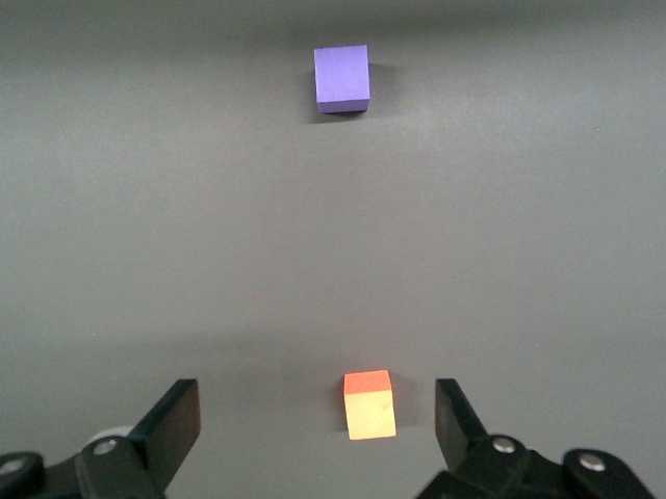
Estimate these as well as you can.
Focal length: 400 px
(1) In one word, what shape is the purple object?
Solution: Cube
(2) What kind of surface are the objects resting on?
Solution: They are resting on a plain, smooth gray surface.
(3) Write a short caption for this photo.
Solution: Two small colored blocks rest on a gray surface in front of a black robot gripper.
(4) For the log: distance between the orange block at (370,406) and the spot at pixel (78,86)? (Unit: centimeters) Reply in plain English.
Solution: Approximately 56.4 cm.
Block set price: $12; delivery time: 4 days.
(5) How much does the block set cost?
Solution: 12 dollars
